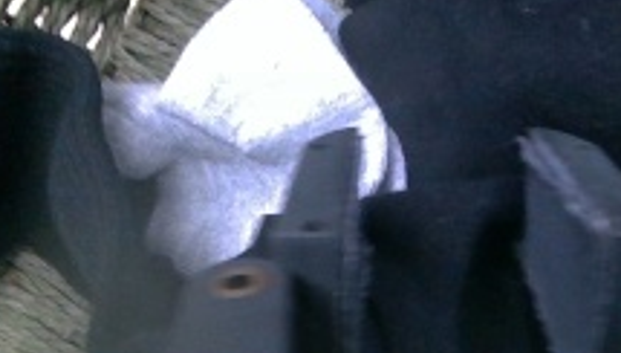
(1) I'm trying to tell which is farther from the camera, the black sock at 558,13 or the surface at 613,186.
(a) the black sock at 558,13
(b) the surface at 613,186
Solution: (a) the black sock at 558,13
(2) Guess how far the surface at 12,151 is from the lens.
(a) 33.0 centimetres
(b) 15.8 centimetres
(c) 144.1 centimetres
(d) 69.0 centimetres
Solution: (b) 15.8 centimetres
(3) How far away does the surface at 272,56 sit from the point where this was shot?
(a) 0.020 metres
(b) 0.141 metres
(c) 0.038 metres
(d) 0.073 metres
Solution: (b) 0.141 metres
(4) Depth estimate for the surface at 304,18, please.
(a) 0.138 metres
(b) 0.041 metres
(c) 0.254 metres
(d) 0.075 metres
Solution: (a) 0.138 metres
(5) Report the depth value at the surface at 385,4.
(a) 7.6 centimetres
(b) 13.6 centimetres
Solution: (b) 13.6 centimetres
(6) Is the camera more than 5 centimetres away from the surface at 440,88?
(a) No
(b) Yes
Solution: (b) Yes
